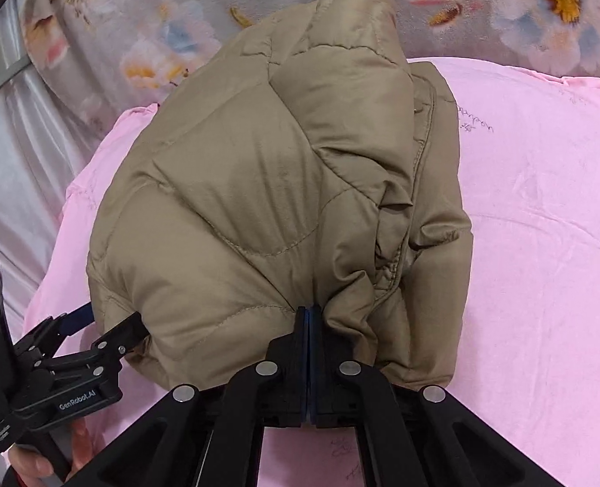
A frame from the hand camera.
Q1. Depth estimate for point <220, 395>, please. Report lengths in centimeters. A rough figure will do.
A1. I'd say 7cm.

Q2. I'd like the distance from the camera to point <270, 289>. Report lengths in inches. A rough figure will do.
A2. Looks like 4in.

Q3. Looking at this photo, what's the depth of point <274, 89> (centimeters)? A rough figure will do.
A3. About 12cm.

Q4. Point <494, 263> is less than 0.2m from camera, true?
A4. Yes.

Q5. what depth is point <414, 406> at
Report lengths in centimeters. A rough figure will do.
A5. It's 6cm away.

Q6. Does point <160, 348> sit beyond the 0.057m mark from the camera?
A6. Yes.

